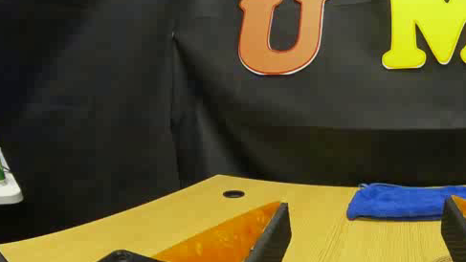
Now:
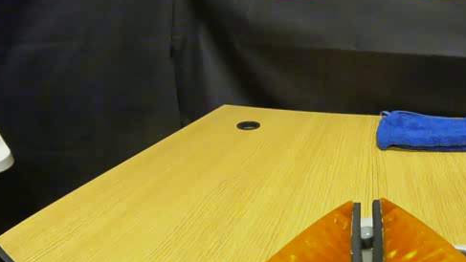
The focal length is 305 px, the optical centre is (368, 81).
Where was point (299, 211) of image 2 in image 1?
out of view
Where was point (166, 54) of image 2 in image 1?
[167, 125]
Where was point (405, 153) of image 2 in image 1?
[372, 223]
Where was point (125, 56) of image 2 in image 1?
[128, 125]
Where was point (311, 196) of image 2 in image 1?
hidden
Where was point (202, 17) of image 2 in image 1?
[198, 92]
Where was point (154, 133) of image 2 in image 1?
[156, 195]
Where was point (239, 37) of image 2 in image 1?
[231, 113]
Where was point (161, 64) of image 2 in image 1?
[162, 134]
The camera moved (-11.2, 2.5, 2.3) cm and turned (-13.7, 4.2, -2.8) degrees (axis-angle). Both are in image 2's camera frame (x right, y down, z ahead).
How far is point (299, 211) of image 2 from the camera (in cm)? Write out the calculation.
Match in image 1: out of view, so can't triangulate
Estimated depth ≈ 34.7 cm
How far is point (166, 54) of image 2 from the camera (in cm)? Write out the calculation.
Match in image 1: (167, 125)
Lens distortion: too large to triangulate
Estimated depth ≈ 76.5 cm
